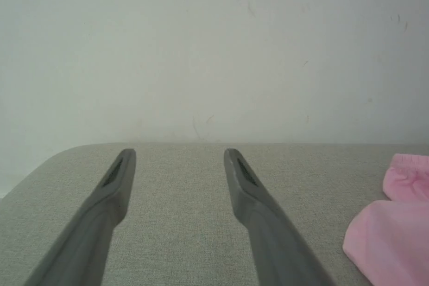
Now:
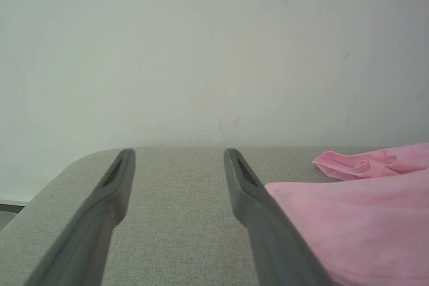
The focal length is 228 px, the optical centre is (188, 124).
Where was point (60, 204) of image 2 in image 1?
[37, 194]
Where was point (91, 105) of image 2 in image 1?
[68, 101]
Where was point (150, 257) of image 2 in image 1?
[121, 236]
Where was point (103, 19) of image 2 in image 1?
[82, 18]
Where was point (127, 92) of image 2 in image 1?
[105, 90]
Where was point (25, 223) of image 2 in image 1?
[1, 211]
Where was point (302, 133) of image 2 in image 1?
[268, 132]
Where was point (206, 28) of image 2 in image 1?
[182, 33]
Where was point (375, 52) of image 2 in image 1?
[330, 60]
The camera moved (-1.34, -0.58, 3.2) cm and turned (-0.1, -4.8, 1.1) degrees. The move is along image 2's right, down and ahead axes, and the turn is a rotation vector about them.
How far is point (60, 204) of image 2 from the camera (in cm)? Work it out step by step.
Same point in image 1: (37, 194)
Lens distortion: small
Without the rotation = (37, 194) rotated by (0.1, 4.8, -1.1) degrees = (64, 193)
Parallax in y = 193 - 204 = -11 px
Pixels from centre = 193 - 124 = 69 px
Depth = (focal length · move down - pixels from centre · move ahead) / parallax = (228 · (-0.58) - 69 · 3.2) / (-11) = (-132.24 - 220.8) / (-11) = -353.04 / (-11) = 32.1 cm
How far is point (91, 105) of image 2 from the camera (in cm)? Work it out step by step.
Same point in image 1: (68, 101)
Lens distortion: small
Without the rotation = (68, 101) rotated by (0.1, 4.8, -1.1) degrees = (91, 104)
Parallax in y = 104 - 105 = -1 px, too small to triangulate
Estimated depth ≈ 57.6 cm
